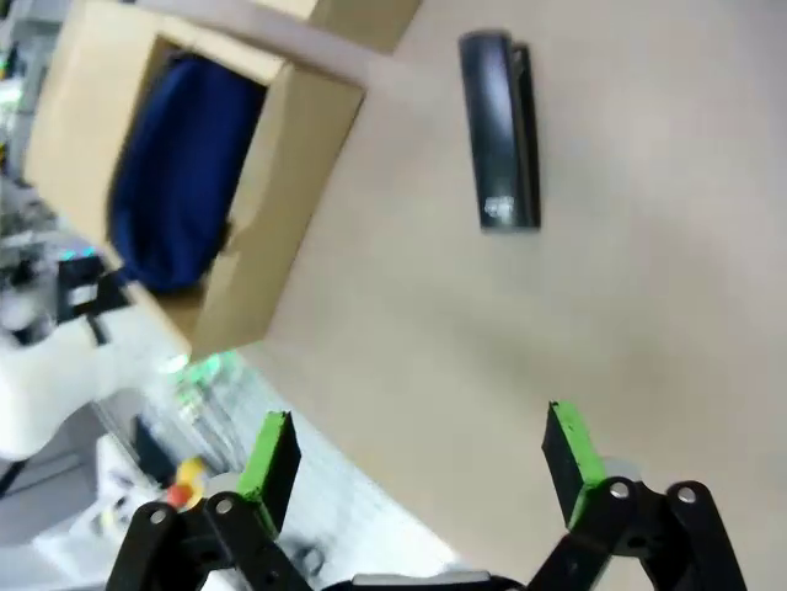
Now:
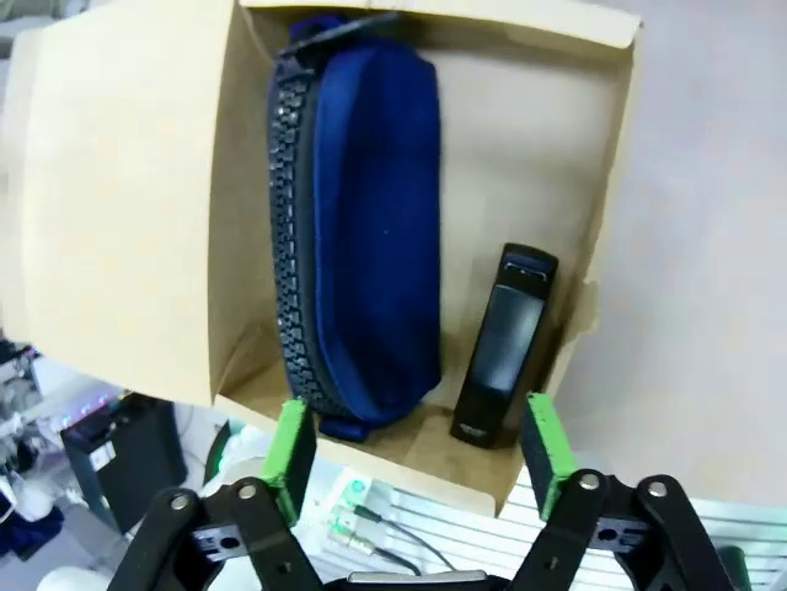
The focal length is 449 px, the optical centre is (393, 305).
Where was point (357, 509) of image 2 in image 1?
[196, 384]
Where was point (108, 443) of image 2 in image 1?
[94, 286]
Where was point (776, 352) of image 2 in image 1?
[431, 379]
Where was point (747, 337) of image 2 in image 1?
[405, 351]
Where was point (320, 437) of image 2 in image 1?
[131, 281]
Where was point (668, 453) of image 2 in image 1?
[337, 414]
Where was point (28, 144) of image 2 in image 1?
[66, 60]
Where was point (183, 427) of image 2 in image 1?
hidden
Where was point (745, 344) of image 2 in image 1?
[403, 356]
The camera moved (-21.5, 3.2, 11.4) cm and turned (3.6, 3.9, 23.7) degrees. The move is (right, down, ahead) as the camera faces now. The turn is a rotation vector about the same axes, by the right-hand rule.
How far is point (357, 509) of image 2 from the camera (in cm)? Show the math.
Match in image 1: (196, 384)
Lens distortion: too large to triangulate
Depth by eye ≈ 50.2 cm
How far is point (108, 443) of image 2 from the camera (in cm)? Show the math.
Match in image 1: (94, 286)
Lens distortion: too large to triangulate
Depth by eye ≈ 149.6 cm
